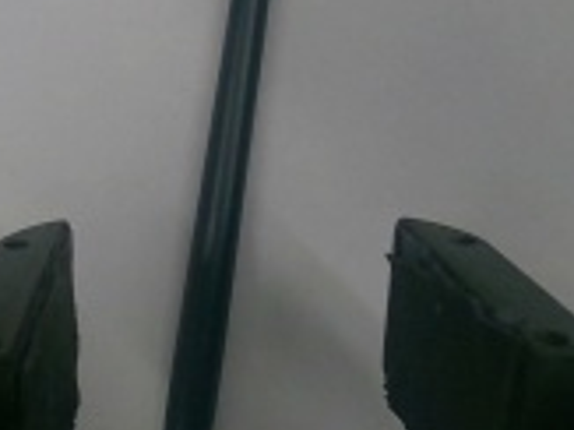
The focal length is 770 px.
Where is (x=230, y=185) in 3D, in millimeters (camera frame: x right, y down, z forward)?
(-9, -5, 125)

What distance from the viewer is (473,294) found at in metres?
0.082

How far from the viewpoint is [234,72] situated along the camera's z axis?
124 mm

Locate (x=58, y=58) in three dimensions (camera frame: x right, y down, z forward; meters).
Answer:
(-0.038, -0.026, 0.123)

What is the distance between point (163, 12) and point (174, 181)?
28mm

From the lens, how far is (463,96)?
132 mm

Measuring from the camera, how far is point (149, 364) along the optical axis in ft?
0.422

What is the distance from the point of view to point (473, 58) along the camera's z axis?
0.132 metres

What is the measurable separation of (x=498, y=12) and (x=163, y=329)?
76mm

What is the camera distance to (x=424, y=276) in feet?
0.303

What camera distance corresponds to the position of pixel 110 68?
0.125 meters

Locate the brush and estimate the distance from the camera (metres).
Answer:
[220,216], 0.125 metres

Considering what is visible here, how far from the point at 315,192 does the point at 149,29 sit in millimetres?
38

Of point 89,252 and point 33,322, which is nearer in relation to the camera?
point 33,322

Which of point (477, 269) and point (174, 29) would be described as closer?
point (477, 269)

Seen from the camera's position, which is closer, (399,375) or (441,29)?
(399,375)

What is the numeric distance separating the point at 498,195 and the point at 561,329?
0.062 m

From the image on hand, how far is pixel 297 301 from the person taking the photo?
0.429 ft
